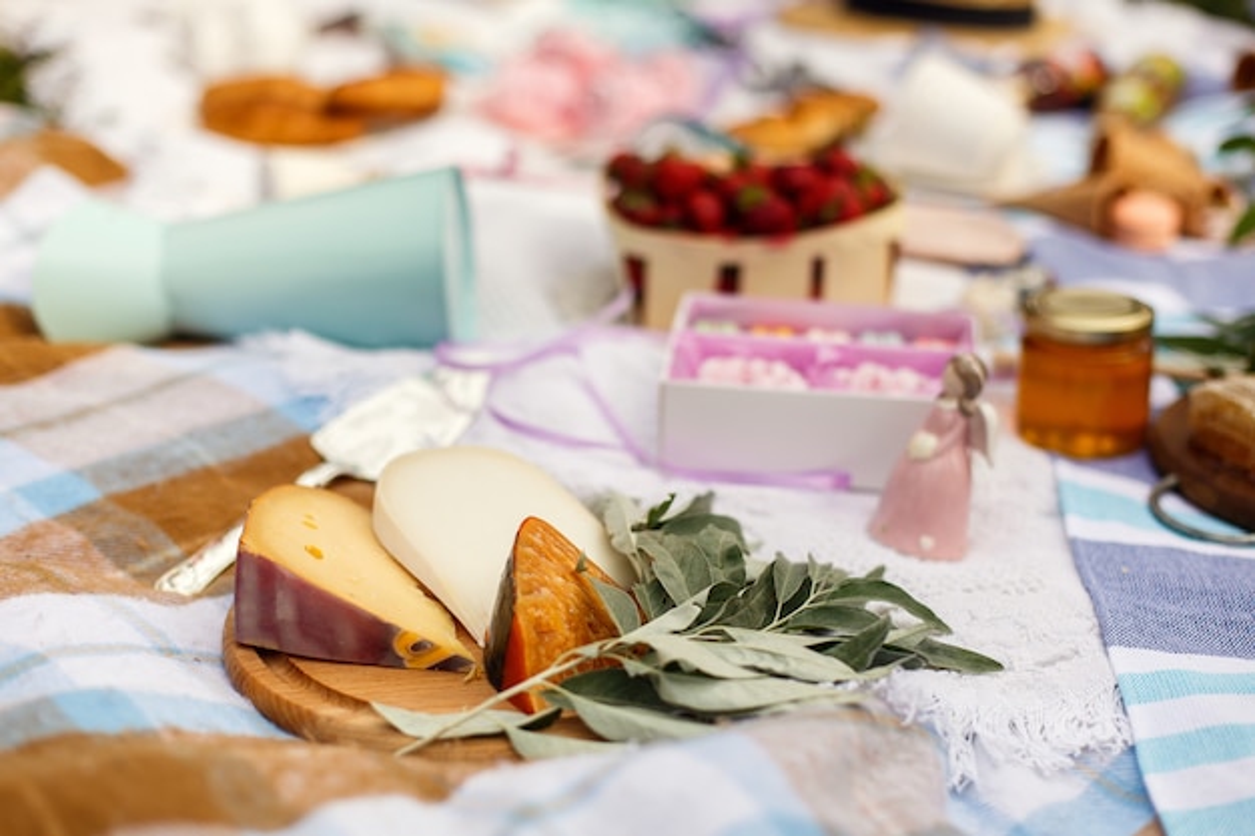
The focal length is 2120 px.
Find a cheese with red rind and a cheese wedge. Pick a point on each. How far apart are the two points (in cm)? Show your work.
Cheese with red rind: at (333, 588), depth ≈ 94.2 cm
Cheese wedge: at (478, 524), depth ≈ 98.9 cm
Gap in the image plane ≈ 6.6 cm
Depth gap = 98.9 - 94.2 = 4.7 cm
Total distance = sqrt(gap in the image plane^2 + depth gap^2) = sqrt(6.6^2 + 4.7^2) = 8.1 cm
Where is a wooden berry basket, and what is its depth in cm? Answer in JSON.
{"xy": [758, 263], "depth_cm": 134.3}
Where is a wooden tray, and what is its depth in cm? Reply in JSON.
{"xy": [351, 698], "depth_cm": 92.0}
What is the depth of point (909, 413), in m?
1.145
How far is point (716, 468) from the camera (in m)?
1.168
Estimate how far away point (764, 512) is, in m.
1.127
